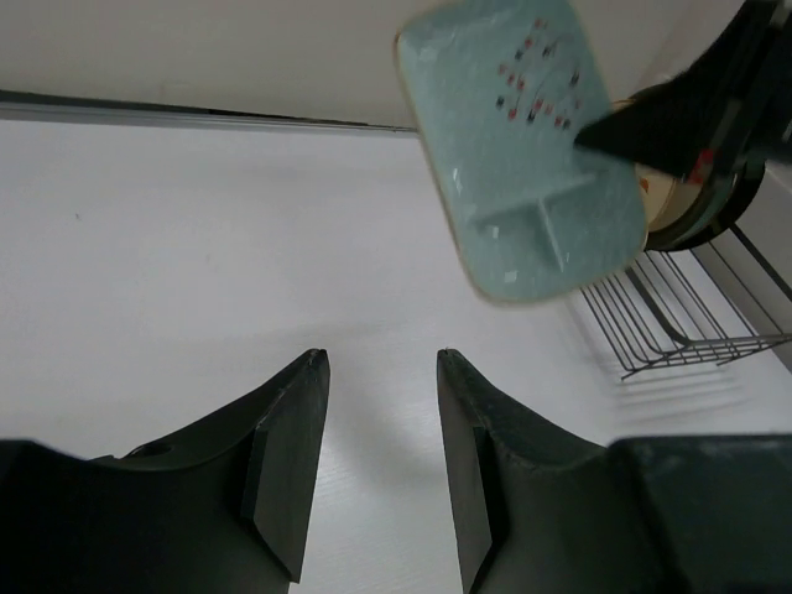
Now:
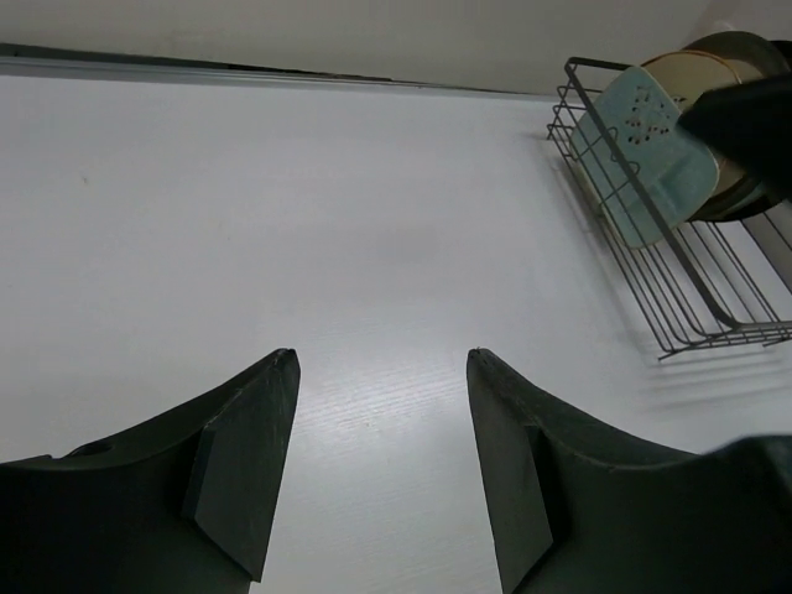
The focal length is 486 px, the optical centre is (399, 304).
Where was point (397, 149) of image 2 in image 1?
[373, 187]
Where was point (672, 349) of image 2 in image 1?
[633, 368]
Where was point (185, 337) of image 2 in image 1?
[174, 364]
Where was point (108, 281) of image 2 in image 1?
[99, 312]
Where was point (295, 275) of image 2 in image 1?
[279, 305]
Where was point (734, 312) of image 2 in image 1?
[687, 331]
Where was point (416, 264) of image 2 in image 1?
[393, 293]
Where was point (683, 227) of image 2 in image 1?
[640, 256]
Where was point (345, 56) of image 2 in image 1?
[323, 103]
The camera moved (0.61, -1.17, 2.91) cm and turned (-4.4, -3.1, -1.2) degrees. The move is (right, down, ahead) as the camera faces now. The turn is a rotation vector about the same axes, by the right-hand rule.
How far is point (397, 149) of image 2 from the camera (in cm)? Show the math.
Same point in image 1: (373, 187)
Lens distortion: small
Corrected for the turn = (373, 187) rotated by (4.4, 3.1, 1.2) degrees = (402, 147)
Shift in x = 402 - 397 = 5 px, too small to triangulate
Depth by eye ≈ 60.5 cm
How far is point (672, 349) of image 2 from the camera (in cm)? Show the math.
Same point in image 1: (633, 368)
Lens distortion: small
Corrected for the turn = (633, 368) rotated by (4.4, 3.1, 1.2) degrees = (663, 337)
Shift in y = 337 - 349 = -12 px
Pixels from centre = 337 - 304 = 33 px
Depth = (focal length * move down - pixels from centre * move ahead) / shift = (486 * (-1.17) - 33 * 2.91) / (-12) = (-568.62 - 96.03) / (-12) = -664.65 / (-12) = 55.4 cm
